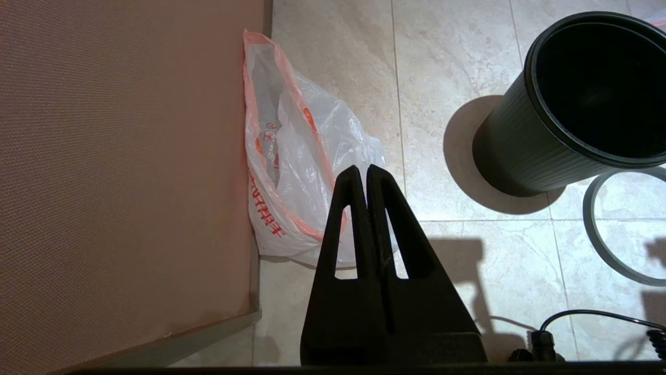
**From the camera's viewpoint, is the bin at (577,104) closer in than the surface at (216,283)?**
no

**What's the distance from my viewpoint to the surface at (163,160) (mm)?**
approximately 286 mm

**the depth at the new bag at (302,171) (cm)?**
approximately 57.6 cm

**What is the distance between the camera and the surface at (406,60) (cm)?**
approximately 84.9 cm

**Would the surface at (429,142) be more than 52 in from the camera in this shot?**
no

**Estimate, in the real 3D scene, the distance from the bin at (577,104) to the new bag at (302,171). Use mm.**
approximately 565 mm

